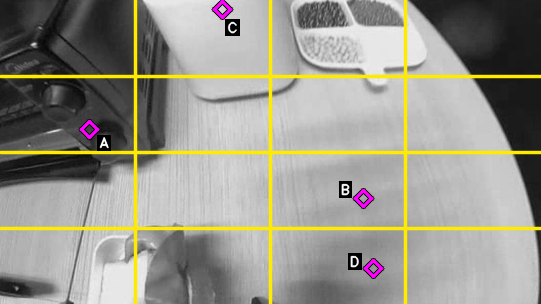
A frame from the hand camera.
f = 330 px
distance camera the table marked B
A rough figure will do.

It's 317 mm away.

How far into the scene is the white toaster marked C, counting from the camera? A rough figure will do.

264 mm from the camera.

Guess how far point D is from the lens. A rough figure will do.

About 276 mm from the camera.

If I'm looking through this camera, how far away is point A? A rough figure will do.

Somewhere near 273 mm.

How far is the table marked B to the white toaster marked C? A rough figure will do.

233 mm or so.

